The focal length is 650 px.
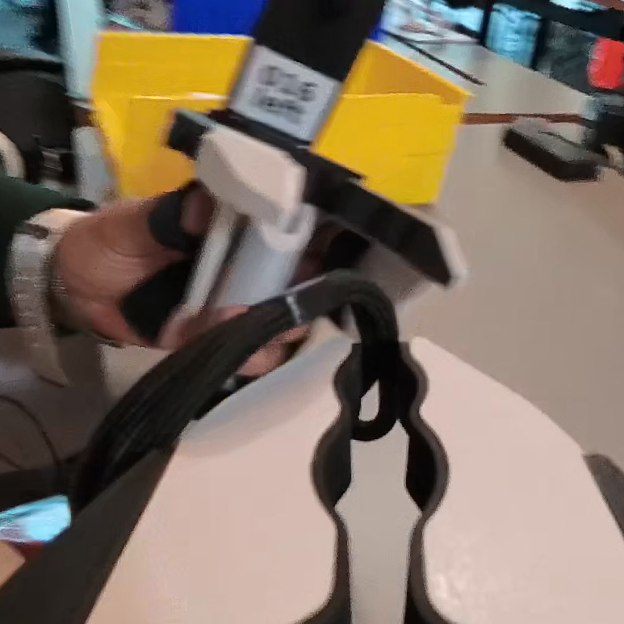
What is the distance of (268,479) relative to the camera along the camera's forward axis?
0.09 m

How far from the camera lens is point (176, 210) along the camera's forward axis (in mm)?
255

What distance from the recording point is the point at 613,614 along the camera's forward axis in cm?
6.6

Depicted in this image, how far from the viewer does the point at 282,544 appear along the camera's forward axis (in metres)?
0.08

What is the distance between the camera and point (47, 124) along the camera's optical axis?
108.4cm

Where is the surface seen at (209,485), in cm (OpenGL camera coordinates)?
(-1.4, -2.5, -8.9)

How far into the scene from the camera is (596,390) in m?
0.39

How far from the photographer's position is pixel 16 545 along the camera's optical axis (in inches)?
13.17

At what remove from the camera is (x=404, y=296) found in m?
0.23

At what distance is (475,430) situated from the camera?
9.8 centimetres
